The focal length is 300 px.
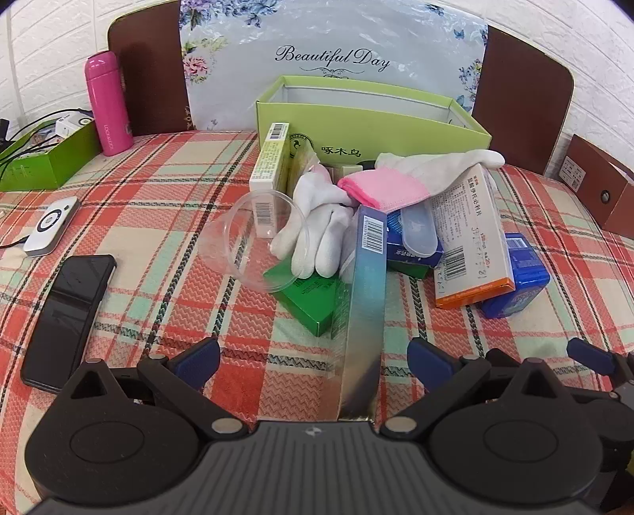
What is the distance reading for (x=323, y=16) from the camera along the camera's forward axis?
1.031ft

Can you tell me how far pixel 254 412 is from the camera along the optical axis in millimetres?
167

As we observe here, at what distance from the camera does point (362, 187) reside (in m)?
0.246

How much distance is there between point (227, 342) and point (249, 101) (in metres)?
0.402

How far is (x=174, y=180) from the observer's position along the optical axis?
336mm

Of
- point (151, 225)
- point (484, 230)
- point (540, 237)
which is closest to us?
point (484, 230)

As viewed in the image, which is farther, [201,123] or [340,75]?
[201,123]

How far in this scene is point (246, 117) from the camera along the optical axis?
448 millimetres

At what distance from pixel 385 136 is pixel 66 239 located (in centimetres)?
39.6

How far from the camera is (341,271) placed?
214mm

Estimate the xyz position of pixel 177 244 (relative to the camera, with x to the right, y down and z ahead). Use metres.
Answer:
(-0.132, -0.023, 0.266)

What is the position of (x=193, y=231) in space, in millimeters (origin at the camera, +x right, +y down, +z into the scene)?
(-120, -37, 279)

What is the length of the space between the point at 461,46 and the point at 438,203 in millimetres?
318

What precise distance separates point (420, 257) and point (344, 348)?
0.365 feet

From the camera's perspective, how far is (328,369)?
0.603 feet

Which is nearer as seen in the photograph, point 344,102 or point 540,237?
point 540,237

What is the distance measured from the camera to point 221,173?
345 millimetres

